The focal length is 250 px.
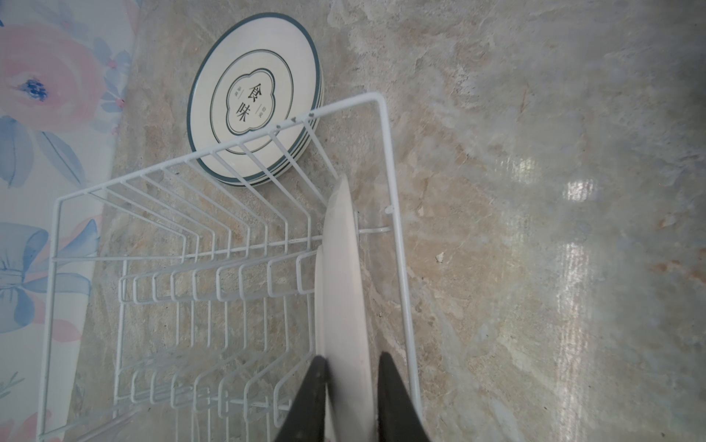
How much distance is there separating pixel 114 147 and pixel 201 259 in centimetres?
31.1

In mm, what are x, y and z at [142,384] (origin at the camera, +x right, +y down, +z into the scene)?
(-280, 200, 337)

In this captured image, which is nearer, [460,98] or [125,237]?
[460,98]

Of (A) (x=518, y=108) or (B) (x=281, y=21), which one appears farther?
(B) (x=281, y=21)

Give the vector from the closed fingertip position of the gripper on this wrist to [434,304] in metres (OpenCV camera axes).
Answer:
(0.079, 0.014, 0.126)

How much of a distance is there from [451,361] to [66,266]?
0.575 m

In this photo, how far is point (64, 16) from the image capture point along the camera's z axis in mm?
378

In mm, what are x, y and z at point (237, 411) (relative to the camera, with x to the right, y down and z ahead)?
(-124, 195, 279)

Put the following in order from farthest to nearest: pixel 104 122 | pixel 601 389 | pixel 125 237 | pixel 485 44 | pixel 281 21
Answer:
1. pixel 104 122
2. pixel 125 237
3. pixel 281 21
4. pixel 485 44
5. pixel 601 389

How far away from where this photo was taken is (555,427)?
0.603 ft

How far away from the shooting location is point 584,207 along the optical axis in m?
0.191

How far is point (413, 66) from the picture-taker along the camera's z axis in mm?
250

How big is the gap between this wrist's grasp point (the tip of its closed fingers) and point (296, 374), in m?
0.196

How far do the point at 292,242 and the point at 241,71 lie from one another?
205 millimetres

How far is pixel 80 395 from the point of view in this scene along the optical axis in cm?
37.9

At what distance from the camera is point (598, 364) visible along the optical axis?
179mm

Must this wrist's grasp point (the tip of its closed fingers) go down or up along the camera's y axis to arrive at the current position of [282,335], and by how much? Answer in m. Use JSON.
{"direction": "down", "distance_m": 0.060}

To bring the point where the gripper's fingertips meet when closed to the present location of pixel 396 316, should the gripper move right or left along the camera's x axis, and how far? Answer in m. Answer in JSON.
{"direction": "right", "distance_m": 0.047}

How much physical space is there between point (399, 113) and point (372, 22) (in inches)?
4.24

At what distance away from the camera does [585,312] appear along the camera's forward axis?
0.185m

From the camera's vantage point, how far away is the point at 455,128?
0.230 metres

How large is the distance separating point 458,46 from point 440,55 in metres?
0.017

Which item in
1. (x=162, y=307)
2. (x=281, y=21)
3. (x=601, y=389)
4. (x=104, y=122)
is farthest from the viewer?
(x=104, y=122)

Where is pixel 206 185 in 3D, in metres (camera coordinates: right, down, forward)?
(-0.189, -0.051, 0.333)

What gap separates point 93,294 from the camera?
39.4cm

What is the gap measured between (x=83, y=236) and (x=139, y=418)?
290 mm
